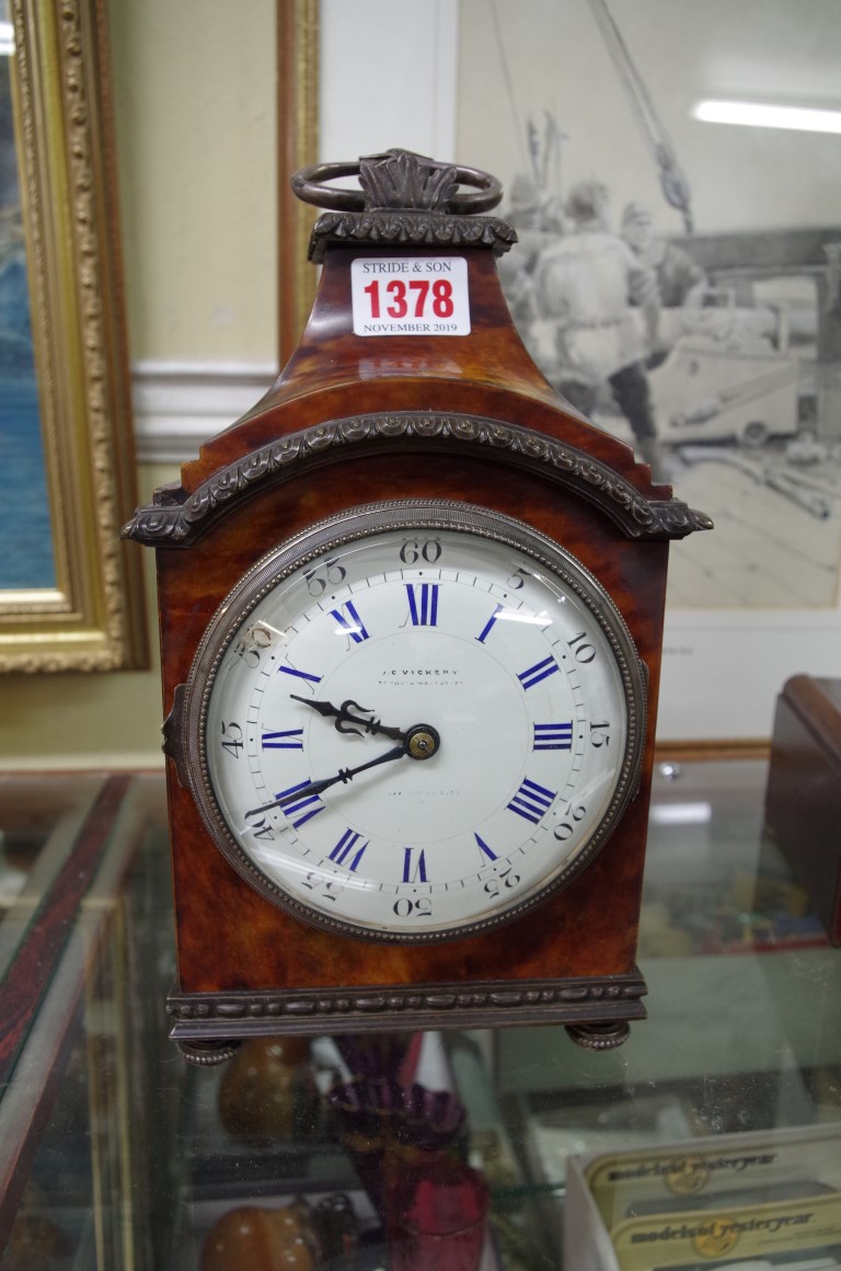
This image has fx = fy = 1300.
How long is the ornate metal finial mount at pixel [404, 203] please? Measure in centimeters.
5.2 centimeters.
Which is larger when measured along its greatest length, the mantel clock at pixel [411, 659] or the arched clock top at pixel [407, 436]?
The mantel clock.
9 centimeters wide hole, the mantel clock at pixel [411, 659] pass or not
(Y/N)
N.
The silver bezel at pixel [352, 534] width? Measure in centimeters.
10.4 centimeters.
